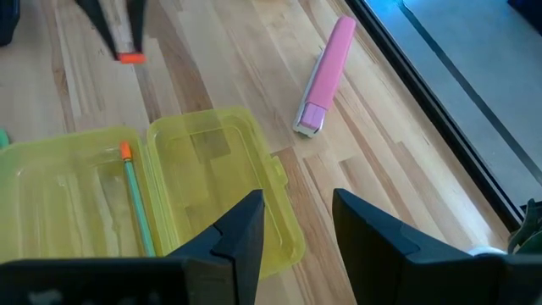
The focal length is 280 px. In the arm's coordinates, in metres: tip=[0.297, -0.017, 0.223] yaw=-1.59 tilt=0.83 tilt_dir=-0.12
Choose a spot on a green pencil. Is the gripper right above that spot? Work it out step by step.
Green pencil: pixel (138, 207)
Where the gripper would land: (262, 259)
Gap right in the picture ≈ -0.148 m
Gap up in the picture ≈ 0.055 m
Picture right, in the arm's axes = (cos(yaw), sin(yaw)) = (cos(-1.59), sin(-1.59)) = (-0.019, -1.000)
Picture up, in the arm's axes = (-sin(yaw), cos(yaw)) = (1.000, -0.019)
Move = gap right · picture right + gap up · picture up = -0.148 · (-0.019, -1.000) + 0.055 · (1.000, -0.019) = (0.058, 0.147) m
Goal = tip + move = (0.297, -0.017) + (0.058, 0.147) = (0.355, 0.130) m
Length of the move = √(0.058² + 0.147²) = 0.158 m
Lined up (within 0.02 m)? 0.158 ≥ 0.02, so no
